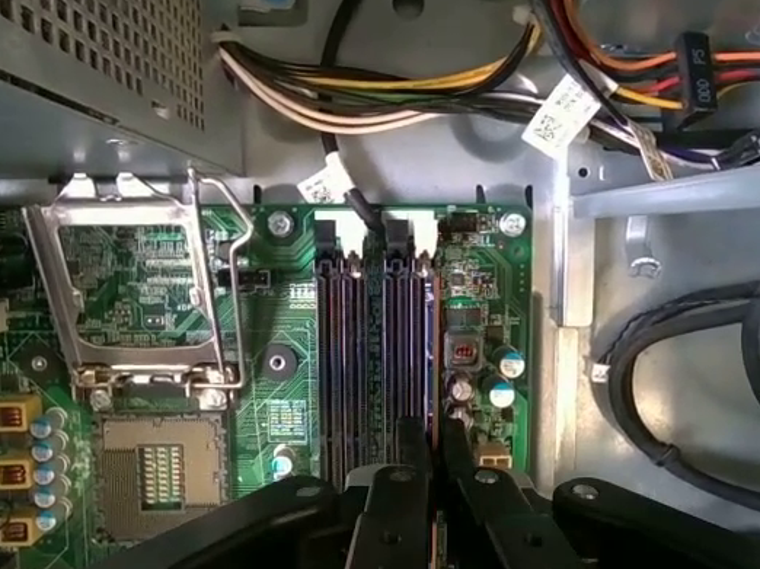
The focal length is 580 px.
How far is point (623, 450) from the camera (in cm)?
20.3
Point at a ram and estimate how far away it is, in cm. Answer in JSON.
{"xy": [434, 374], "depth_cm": 17.0}
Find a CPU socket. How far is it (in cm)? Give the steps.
Position in the image: (149, 469)
Endpoints: (99, 478), (226, 476)
Size in the image = √((226 - 99)² + (478 - 476)²) = 127 px
Physical size ≈ 4.0 cm
Depth = focal length × physical size / size in the image = 580 × 4.0 / 127 = 18.3 cm
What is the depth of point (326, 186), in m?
0.18
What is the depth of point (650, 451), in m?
0.20
